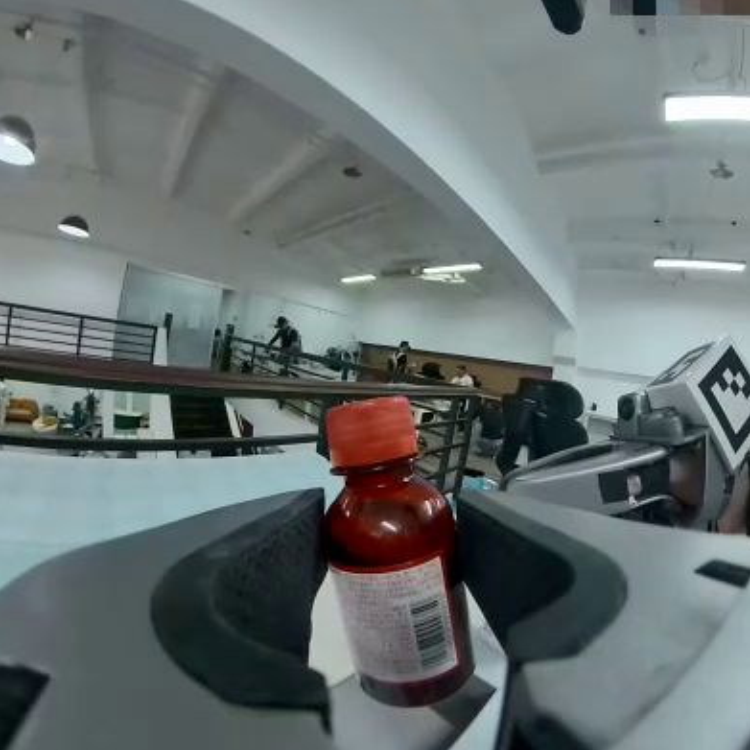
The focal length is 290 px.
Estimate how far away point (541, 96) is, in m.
1.906
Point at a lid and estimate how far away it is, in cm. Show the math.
Location: (375, 430)
Opposite edges: (329, 439), (412, 425)
Span in pixels = sqrt((412 - 329)^2 + (439 - 425)^2) = 84 px
Physical span: about 2.7 cm
Depth = focal length * physical span / span in pixels = 290 * 2.7 / 84 = 9.3 cm
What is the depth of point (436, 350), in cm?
597.6
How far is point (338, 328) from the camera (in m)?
6.558
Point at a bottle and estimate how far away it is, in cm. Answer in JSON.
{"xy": [390, 530], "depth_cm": 8.1}
